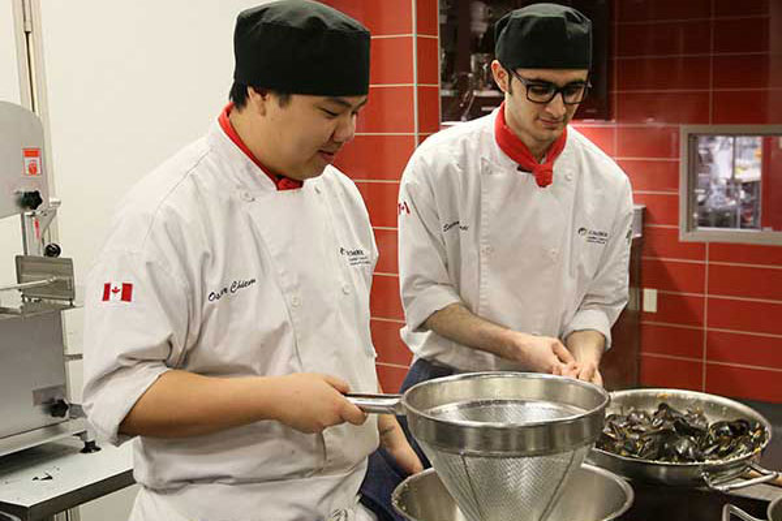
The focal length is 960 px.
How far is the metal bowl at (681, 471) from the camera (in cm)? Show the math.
Endpoints: (592, 449), (777, 473)
True size: about 33.0 cm
Size in pixels = sqrt((777 - 592)^2 + (473 - 449)^2) = 187 px
Depth = focal length * true size / size in pixels = 960 * 33.0 / 187 = 169.4 cm
